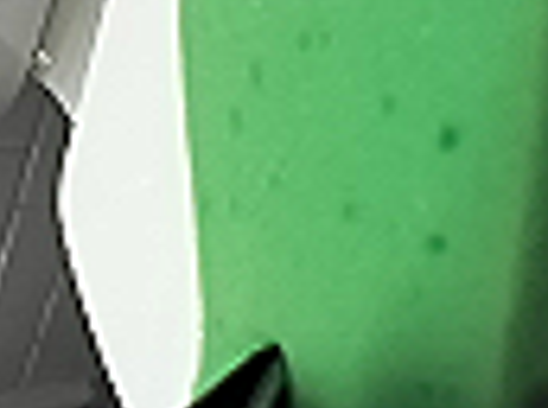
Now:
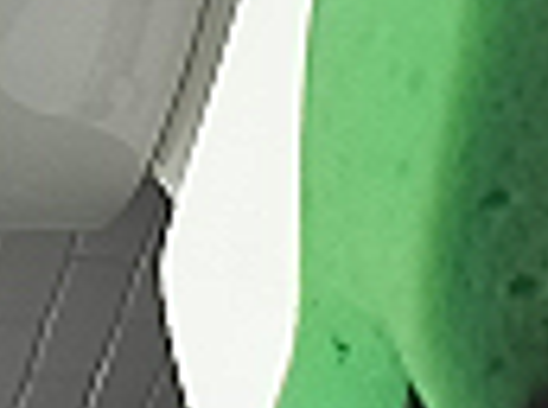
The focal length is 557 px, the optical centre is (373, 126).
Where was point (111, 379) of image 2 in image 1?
[13, 264]
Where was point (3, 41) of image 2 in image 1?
out of view
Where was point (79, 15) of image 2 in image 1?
out of view
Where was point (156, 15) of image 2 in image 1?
out of view
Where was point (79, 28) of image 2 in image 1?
out of view
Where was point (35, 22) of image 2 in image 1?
out of view
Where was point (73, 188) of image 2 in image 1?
out of view
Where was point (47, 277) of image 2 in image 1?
out of view
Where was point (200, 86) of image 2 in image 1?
out of view
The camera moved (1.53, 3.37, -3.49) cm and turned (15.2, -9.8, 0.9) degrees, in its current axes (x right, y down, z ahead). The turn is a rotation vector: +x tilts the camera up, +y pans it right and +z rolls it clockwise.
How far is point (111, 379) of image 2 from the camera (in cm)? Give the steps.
Same point in image 1: (13, 264)
Lens distortion: small
Without the rotation = (13, 264) rotated by (-15.2, 9.8, -0.9) degrees = (110, 419)
Disparity in y = 419 − 379 = 40 px
Pixels from centre = 419 − 126 = 293 px
Depth = (focal length × move down − pixels from centre × move ahead) ÷ disparity = (557 × 3.37 − 293 × (-3.49)) ÷ 40 = (1877.09 − (-1022.57)) ÷ 40 = 2899.66 ÷ 40 = 72.5 cm
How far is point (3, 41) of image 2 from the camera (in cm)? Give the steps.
Same point in image 1: out of view, so can't triangulate
Depth by eye ≈ 36.3 cm
